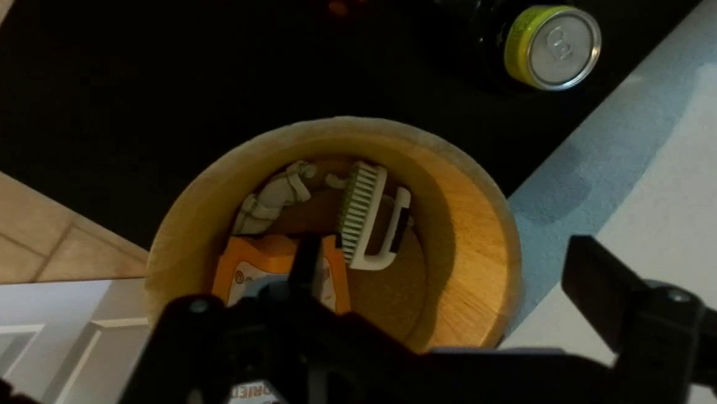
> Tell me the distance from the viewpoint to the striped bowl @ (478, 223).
About 0.392 m
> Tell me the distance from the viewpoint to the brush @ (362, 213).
About 0.433 m
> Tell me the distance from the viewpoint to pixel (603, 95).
About 0.505 m
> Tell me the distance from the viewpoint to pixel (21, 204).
About 0.483 m
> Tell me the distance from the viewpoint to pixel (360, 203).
About 0.435 m
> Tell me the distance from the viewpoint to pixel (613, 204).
About 0.464 m
